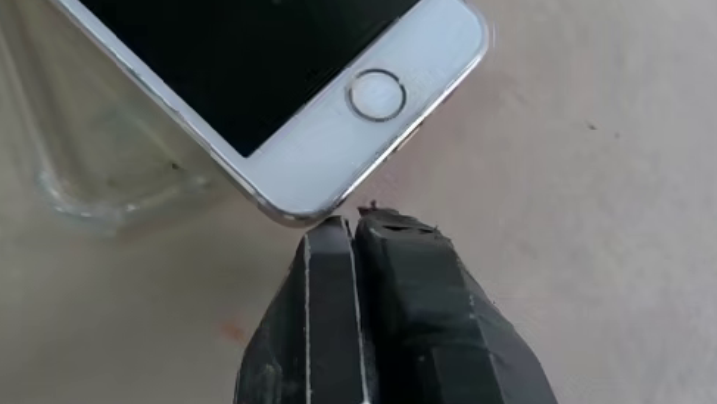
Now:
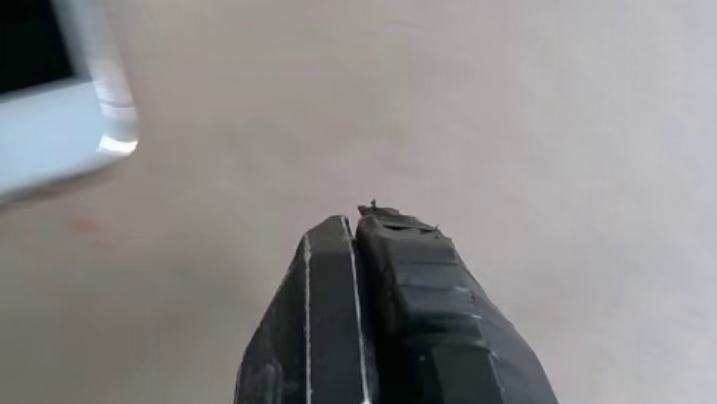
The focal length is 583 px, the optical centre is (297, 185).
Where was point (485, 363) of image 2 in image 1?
on the gripper
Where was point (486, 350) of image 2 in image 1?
on the gripper
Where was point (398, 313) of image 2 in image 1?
on the gripper
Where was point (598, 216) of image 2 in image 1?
out of view
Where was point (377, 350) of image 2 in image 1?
on the gripper
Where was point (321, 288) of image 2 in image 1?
on the gripper
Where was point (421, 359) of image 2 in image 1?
on the gripper
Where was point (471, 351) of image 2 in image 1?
on the gripper
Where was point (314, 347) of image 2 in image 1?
on the gripper
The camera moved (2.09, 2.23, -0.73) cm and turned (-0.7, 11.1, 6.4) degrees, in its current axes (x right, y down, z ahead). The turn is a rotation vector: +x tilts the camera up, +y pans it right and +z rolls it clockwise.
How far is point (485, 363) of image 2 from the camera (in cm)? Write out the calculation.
Same point in image 1: it moves with the camera, so can't triangulate
Estimated depth ≈ 5.9 cm
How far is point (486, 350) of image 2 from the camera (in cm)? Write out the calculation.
Same point in image 1: it moves with the camera, so can't triangulate
Estimated depth ≈ 6.0 cm
